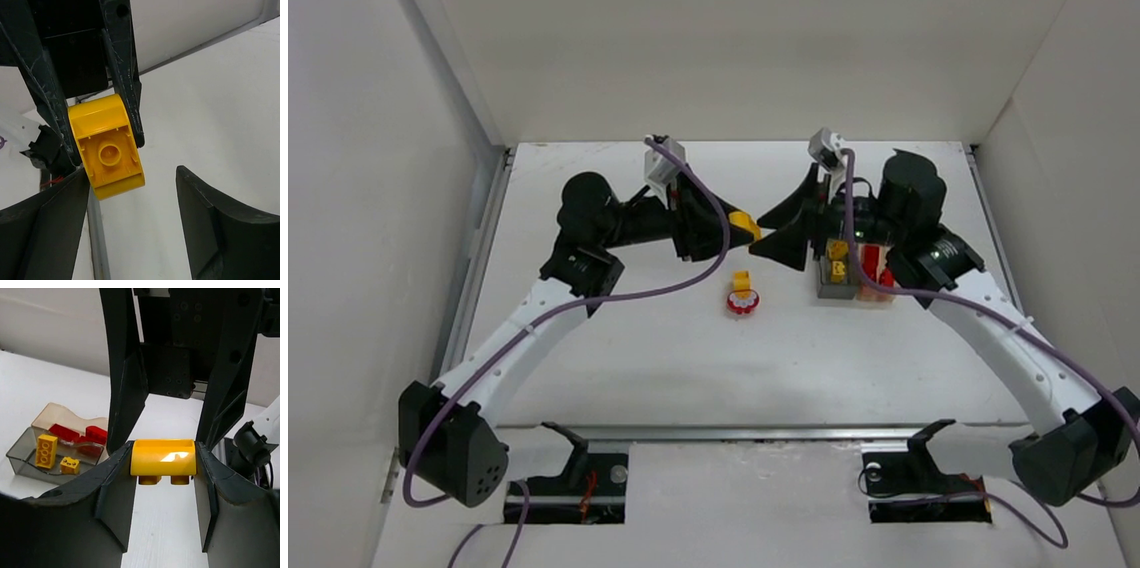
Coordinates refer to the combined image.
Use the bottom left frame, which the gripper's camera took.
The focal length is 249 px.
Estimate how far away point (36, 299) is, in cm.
69.7
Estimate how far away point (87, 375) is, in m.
0.769
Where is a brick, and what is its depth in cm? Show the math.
Pixel: (162, 458)
Endpoints: (163, 439), (163, 475)
Size in pixels = 475 - 439 = 36 px
Real size ~ 1.8 cm
Depth = focal length * real size / size in pixels = 249 * 1.8 / 36 = 12.4 cm
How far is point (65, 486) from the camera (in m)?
0.081
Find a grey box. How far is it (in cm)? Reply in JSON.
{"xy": [28, 454], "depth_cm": 52.0}
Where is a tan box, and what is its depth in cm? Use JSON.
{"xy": [58, 416], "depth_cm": 57.4}
